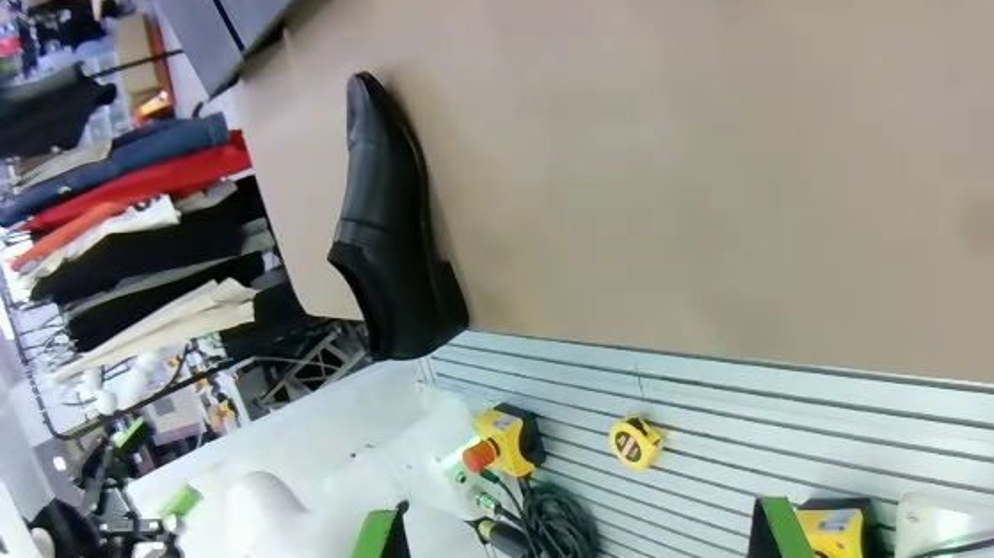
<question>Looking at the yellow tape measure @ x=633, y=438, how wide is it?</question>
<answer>5.8 cm</answer>
